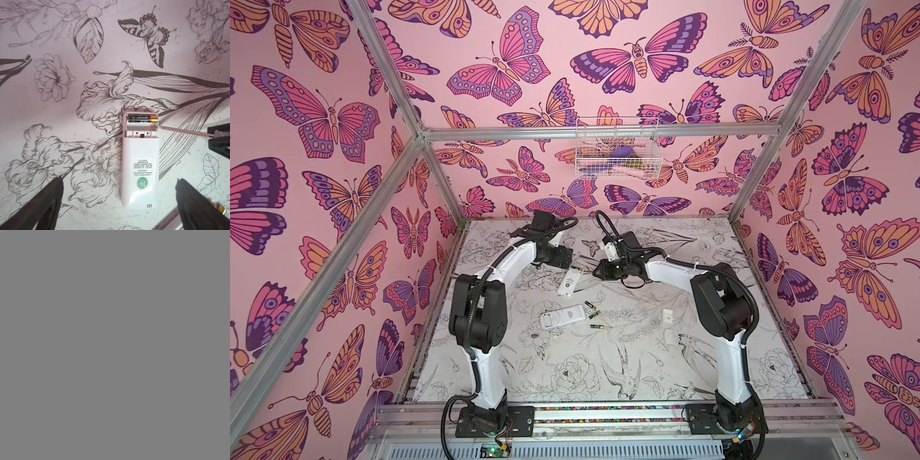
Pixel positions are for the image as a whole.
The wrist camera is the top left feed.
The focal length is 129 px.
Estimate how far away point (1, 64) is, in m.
0.183
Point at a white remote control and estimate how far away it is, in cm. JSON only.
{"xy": [139, 159], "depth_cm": 18.2}
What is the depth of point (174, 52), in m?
0.212
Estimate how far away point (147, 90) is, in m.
0.205
